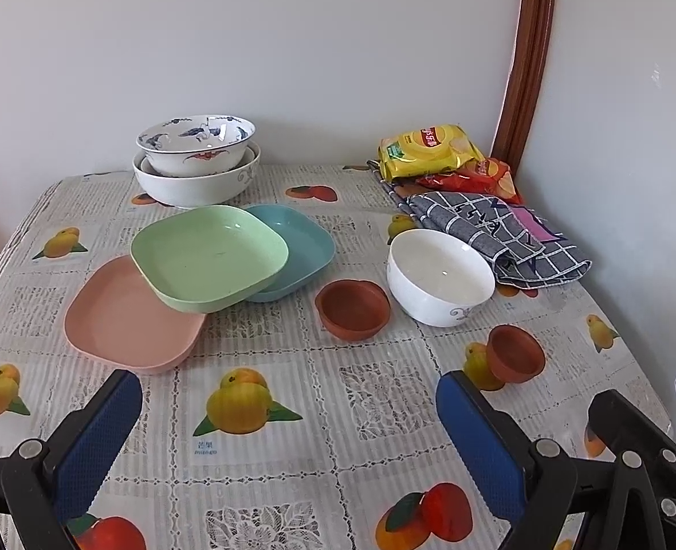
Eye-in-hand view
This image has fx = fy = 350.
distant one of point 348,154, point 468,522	point 348,154
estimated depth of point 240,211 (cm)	38.2
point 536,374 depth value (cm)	31.0
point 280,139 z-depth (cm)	62.2
